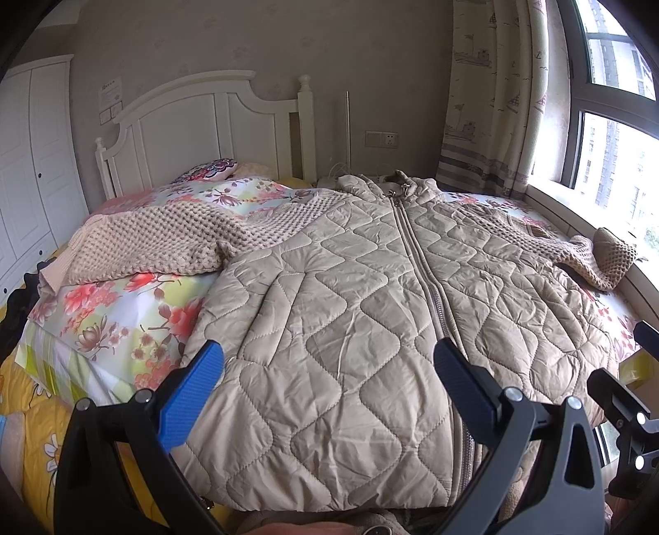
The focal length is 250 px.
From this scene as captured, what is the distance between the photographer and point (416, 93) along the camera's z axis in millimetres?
1020

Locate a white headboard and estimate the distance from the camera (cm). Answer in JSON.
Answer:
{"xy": [197, 124], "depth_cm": 109.1}

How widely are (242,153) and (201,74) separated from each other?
21.62 inches

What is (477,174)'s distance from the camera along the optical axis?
34.33 inches

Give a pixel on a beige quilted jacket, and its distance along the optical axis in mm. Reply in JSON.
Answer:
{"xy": [349, 312], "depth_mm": 250}

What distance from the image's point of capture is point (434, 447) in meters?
0.147

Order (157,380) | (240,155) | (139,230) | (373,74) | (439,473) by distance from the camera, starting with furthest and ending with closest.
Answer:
(240,155)
(373,74)
(139,230)
(157,380)
(439,473)

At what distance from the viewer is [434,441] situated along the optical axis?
0.493 ft

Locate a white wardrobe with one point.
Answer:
(32, 157)

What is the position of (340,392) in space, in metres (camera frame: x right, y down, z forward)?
(0.010, 0.096, 0.184)

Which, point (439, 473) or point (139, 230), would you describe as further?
point (139, 230)

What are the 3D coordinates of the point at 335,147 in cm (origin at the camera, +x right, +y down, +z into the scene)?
(3.7, -64.0, 121.4)

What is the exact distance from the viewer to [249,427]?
0.164 m

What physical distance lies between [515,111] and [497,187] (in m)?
0.312

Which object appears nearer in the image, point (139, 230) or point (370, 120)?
point (139, 230)

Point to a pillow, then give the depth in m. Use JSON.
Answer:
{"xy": [210, 167], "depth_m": 0.977}

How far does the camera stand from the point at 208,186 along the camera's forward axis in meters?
0.555

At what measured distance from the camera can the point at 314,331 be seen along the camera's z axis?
0.232 m

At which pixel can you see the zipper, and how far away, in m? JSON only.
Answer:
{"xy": [416, 254], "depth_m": 0.360}

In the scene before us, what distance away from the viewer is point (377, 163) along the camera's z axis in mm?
1259

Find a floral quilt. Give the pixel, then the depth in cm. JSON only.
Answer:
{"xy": [119, 321], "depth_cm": 23.2}

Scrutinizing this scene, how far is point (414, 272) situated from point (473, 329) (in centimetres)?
11.6

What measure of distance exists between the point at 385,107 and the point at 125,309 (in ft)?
4.388
